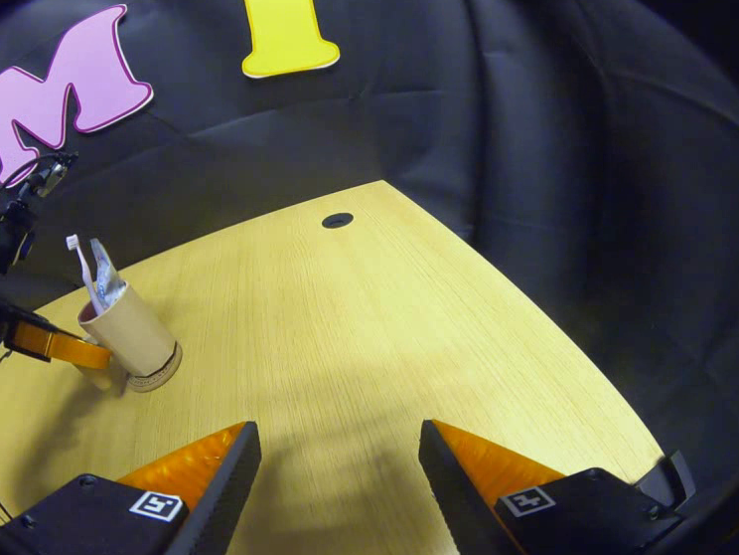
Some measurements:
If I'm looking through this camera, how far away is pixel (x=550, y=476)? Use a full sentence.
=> Pixel (x=550, y=476) appears at a camera distance of 80 mm.
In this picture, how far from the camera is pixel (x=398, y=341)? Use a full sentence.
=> The camera sees pixel (x=398, y=341) at a depth of 294 mm.
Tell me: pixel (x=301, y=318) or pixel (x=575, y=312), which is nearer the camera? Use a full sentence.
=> Looking at pixel (x=301, y=318) and pixel (x=575, y=312), what sits nearer the lens is pixel (x=301, y=318).
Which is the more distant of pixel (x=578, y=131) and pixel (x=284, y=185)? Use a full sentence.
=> Looking at pixel (x=578, y=131) and pixel (x=284, y=185), the one further back is pixel (x=284, y=185).
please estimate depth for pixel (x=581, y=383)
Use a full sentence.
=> The image puts pixel (x=581, y=383) at a depth of 215 mm.
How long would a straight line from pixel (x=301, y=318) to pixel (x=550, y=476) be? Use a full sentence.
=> As the crow flies, pixel (x=301, y=318) to pixel (x=550, y=476) is 303 mm.
